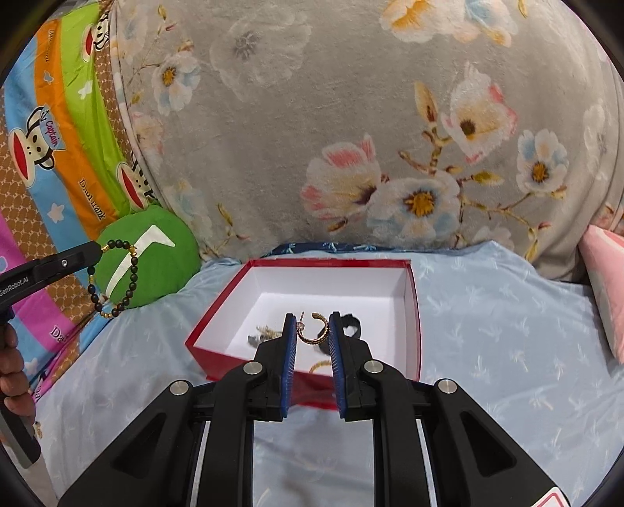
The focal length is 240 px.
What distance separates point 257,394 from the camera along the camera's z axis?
70mm

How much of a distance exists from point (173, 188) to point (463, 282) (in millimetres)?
776

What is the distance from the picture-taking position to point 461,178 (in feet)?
1.336

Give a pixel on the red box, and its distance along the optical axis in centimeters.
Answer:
[226, 362], 29.6 centimeters

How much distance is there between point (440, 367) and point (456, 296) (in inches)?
6.62

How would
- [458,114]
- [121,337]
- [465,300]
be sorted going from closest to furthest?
[458,114] → [465,300] → [121,337]

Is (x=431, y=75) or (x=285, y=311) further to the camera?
(x=285, y=311)

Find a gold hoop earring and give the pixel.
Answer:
[312,331]

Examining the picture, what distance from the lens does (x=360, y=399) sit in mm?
67

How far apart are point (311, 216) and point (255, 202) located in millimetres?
140

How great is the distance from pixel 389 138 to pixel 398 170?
0.230ft

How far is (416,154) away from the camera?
405 mm

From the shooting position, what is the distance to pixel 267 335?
41.0 cm

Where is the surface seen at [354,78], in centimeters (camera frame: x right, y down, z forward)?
(7.2, -32.3, 33.1)

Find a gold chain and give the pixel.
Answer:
(318, 366)

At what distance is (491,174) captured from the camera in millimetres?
378

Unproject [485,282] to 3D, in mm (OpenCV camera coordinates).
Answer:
(366, 43, 419)

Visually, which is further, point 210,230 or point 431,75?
point 210,230

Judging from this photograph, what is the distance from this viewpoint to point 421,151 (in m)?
0.398

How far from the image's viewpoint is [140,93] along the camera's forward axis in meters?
0.397
